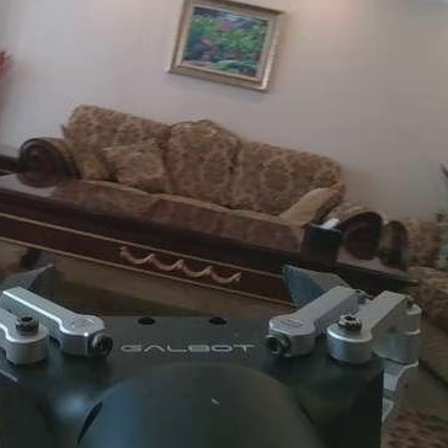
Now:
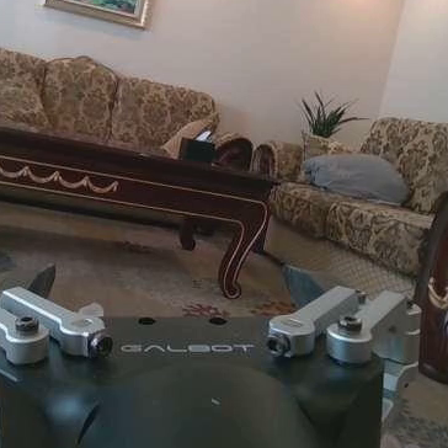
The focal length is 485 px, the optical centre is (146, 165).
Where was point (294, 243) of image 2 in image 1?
[433, 338]
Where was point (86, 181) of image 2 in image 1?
[209, 271]
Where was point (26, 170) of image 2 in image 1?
[151, 257]
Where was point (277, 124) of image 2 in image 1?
[411, 190]
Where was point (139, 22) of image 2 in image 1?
[261, 86]
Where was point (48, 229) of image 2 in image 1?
[167, 301]
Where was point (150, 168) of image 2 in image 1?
[274, 260]
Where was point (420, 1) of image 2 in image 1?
out of view
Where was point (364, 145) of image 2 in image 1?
out of view
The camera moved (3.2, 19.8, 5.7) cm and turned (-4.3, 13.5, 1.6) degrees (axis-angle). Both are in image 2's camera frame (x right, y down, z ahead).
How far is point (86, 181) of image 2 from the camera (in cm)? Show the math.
In image 1: (209, 271)
Lens distortion: small
Without the rotation = (209, 271) rotated by (4.3, -13.5, -1.6) degrees = (96, 233)
Disparity in y = 233 − 181 = 52 px
Pixels from centre = 233 − 165 = 68 px
Depth = (focal length × move down − pixels from centre × move ahead) ÷ disparity = (485 × 19.8 − 68 × 5.7) ÷ 52 = (9603 − 387.6) ÷ 52 = 9215.4 ÷ 52 = 177.2 cm
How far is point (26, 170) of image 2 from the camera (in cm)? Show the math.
In image 1: (151, 257)
Lens distortion: small
Without the rotation = (151, 257) rotated by (4.3, -13.5, -1.6) degrees = (38, 223)
Disparity in y = 223 − 170 = 53 px
Pixels from centre = 223 − 165 = 58 px
Depth = (focal length × move down − pixels from centre × move ahead) ÷ disparity = (485 × 19.8 − 58 × 5.7) ÷ 53 = (9603 − 330.6) ÷ 53 = 9272.4 ÷ 53 = 175.0 cm
